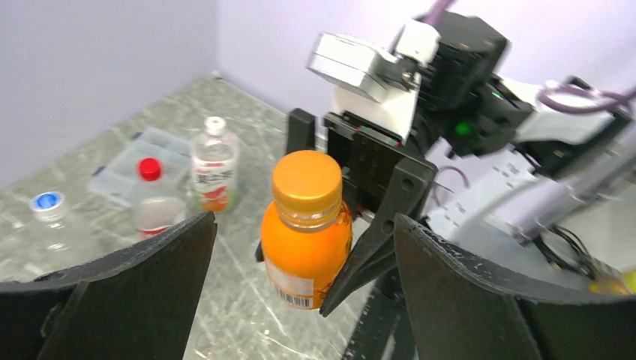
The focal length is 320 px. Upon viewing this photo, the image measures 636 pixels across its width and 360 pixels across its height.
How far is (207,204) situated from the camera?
0.647 metres

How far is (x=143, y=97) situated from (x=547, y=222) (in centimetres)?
104.7

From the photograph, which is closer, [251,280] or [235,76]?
[251,280]

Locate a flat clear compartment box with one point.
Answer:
[161,145]

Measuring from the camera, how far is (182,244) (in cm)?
11.2

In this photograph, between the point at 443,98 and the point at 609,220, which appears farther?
the point at 609,220

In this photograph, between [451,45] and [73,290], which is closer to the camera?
[73,290]

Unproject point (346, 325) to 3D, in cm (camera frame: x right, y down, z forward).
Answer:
(5.6, 26.7, 60.4)

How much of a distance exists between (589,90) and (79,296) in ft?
1.775

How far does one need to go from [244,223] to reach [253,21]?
1.789 feet

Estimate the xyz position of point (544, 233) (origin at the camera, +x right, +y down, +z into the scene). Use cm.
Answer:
(62.1, 14.1, 87.5)

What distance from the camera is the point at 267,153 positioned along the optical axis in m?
0.832

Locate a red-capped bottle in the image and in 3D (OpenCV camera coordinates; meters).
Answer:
[153,205], at (-0.255, 0.036, 0.503)

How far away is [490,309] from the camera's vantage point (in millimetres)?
66

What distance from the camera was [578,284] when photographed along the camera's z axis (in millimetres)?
799

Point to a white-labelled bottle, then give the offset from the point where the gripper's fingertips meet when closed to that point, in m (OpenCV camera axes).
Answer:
(215, 167), offset (-0.171, -0.043, 0.416)

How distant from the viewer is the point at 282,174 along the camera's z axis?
177mm

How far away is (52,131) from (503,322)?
82.8 centimetres

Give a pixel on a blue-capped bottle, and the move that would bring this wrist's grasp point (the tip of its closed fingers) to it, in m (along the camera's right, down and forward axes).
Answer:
(52,220), offset (-0.332, 0.032, 0.259)

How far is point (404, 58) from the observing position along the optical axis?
0.180 meters

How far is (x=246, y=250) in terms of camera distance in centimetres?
65.0
